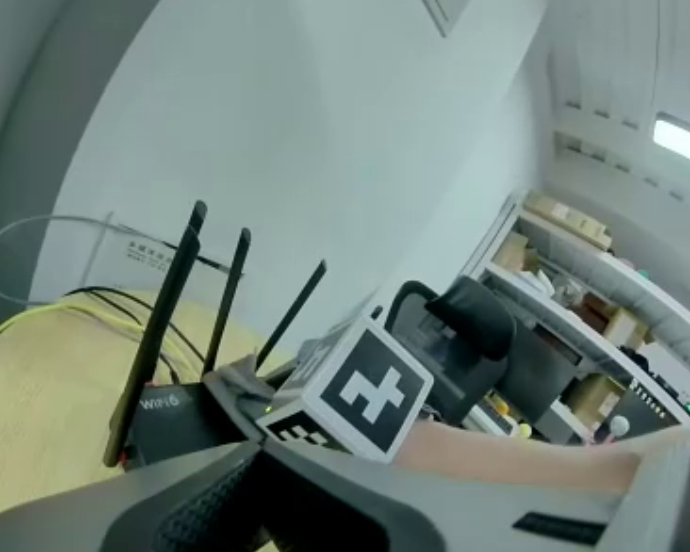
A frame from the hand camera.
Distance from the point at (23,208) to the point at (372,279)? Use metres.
Straight-line distance, the point at (372,279) to the point at (23,208): 0.936 metres.
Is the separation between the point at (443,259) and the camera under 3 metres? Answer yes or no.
yes
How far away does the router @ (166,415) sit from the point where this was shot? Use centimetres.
The router @ (166,415) has a depth from the camera of 20.6 centimetres.
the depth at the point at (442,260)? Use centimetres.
From where the picture was taken, the point at (442,260) is about 175.6 centimetres away.
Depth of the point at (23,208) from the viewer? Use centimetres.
The depth of the point at (23,208) is 27.4 centimetres.
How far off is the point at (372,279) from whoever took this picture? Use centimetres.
From the lens, the point at (372,279) is about 97.2 centimetres away.
